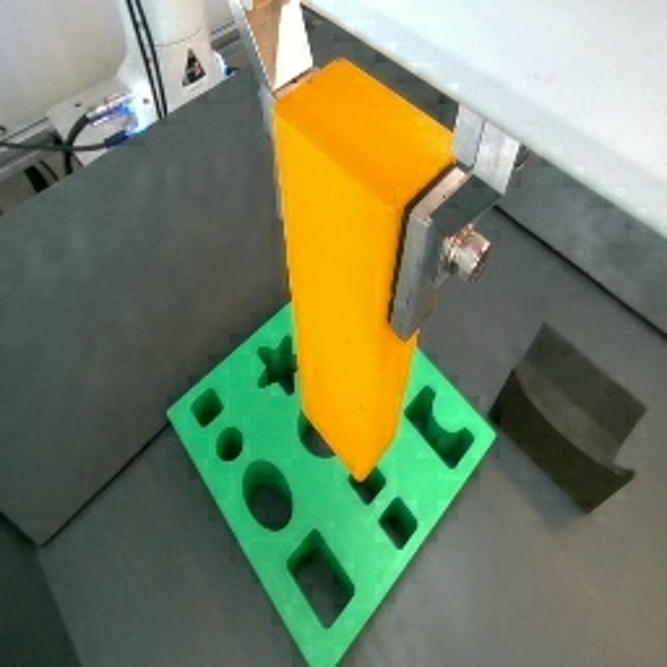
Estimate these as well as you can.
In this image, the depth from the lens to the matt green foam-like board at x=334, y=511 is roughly 14.2 in.
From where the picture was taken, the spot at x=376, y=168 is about 4.6 in away.
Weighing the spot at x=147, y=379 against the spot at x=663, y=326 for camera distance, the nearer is the spot at x=147, y=379.
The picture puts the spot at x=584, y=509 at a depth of 16.2 in.
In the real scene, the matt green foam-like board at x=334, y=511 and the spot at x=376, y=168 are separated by 11.3 in, point to point.
